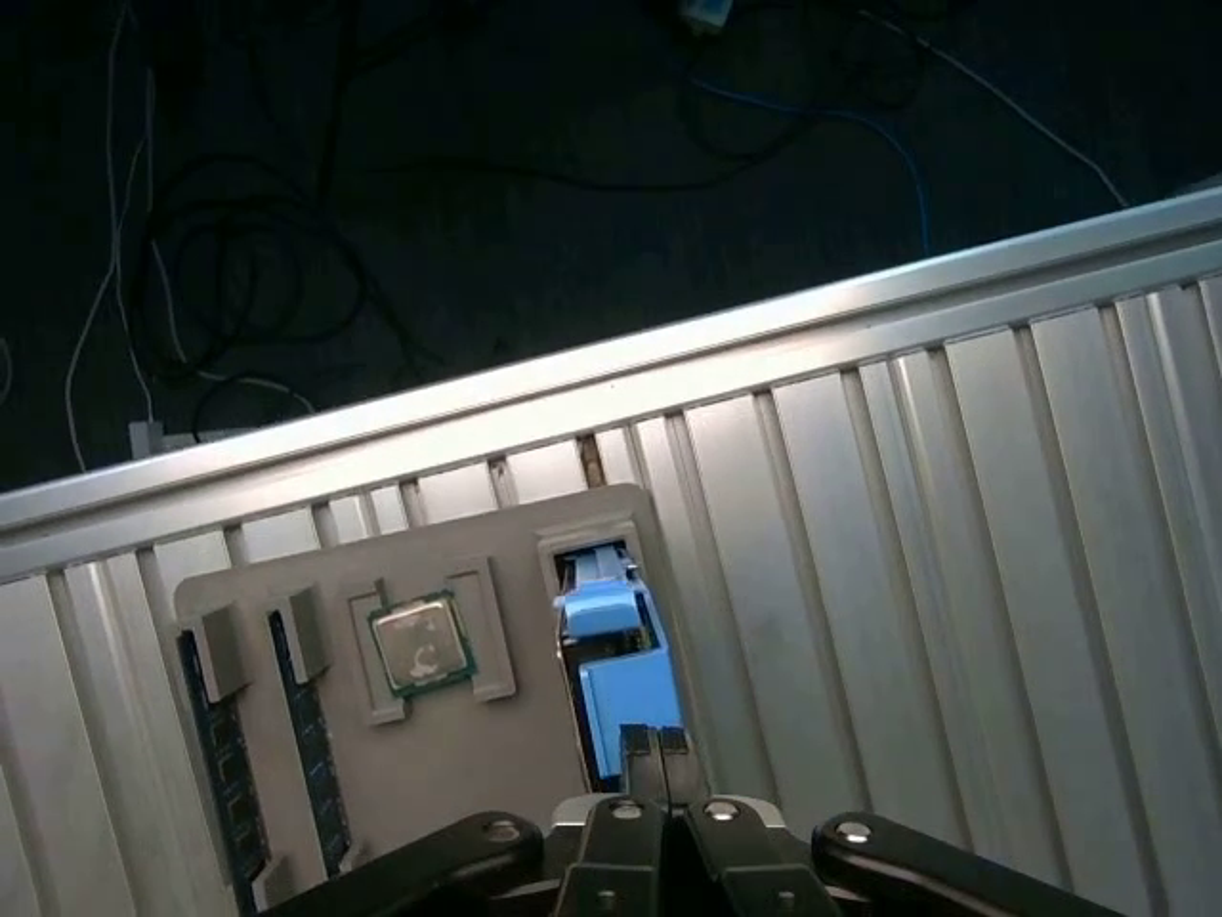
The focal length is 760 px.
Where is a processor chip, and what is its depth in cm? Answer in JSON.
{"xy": [417, 635], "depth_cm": 31.0}
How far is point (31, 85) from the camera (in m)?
1.15
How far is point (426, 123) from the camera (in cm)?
115.5
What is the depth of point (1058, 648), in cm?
33.6
